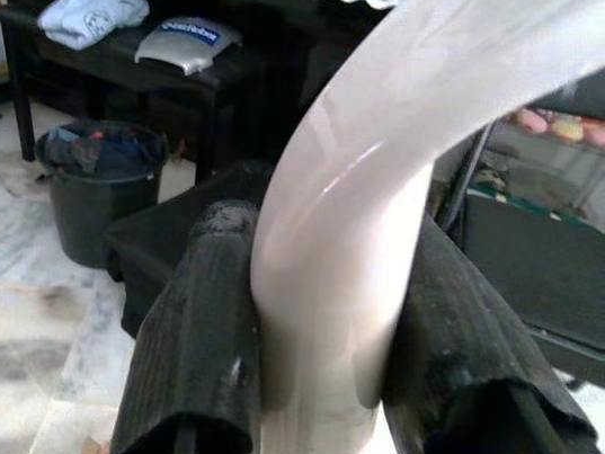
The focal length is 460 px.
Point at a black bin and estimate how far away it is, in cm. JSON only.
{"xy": [88, 202], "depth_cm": 91.6}
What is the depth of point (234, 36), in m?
1.029
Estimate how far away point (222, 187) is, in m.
0.981
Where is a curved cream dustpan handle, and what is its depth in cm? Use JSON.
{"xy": [498, 29], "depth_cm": 6.4}
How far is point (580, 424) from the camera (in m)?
0.065
